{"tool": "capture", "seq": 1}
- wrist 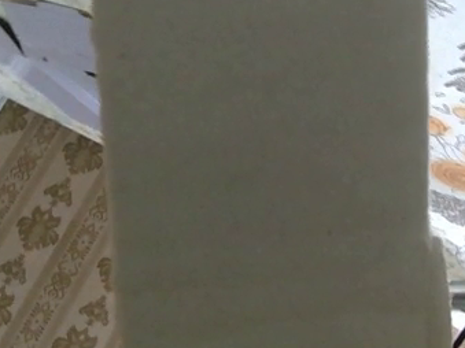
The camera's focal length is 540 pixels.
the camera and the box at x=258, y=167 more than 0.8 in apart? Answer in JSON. {"value": true}
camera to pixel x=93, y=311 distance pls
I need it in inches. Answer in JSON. {"value_in": 33.2}
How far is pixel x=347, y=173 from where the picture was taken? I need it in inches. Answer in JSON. {"value_in": 2.0}
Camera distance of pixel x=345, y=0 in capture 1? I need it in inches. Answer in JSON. {"value_in": 2.0}
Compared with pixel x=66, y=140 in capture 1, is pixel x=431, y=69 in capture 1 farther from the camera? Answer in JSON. {"value": false}
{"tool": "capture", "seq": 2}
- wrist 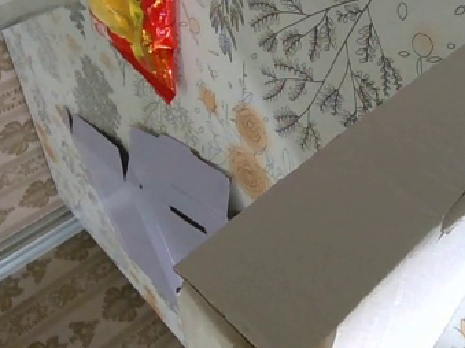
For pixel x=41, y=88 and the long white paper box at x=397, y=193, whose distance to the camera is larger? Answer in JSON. {"value": "pixel x=41, y=88"}
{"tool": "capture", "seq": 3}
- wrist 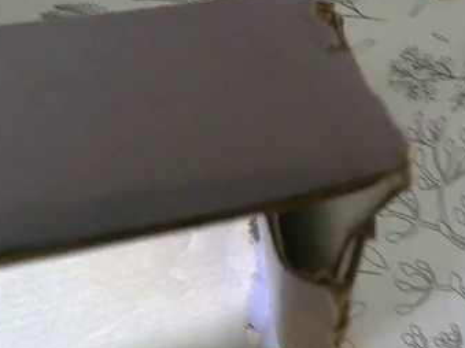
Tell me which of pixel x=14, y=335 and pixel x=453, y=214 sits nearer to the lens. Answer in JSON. {"value": "pixel x=14, y=335"}
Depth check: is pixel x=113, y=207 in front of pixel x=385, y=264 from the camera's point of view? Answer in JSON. {"value": true}
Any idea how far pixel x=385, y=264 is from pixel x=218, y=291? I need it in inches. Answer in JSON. {"value_in": 2.1}
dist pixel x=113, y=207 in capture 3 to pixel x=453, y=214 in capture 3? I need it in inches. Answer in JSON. {"value_in": 5.9}
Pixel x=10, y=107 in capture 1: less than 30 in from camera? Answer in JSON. {"value": false}
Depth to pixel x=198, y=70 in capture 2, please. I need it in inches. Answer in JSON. {"value_in": 12.7}
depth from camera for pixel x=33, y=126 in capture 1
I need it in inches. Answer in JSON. {"value_in": 35.7}
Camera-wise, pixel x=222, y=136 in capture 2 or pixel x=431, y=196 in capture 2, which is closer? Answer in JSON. {"value": "pixel x=431, y=196 in capture 2"}
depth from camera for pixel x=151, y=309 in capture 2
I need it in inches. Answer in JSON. {"value_in": 35.1}
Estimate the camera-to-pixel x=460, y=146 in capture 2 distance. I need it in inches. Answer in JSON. {"value_in": 4.4}
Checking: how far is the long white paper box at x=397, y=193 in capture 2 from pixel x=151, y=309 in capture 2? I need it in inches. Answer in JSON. {"value_in": 32.7}
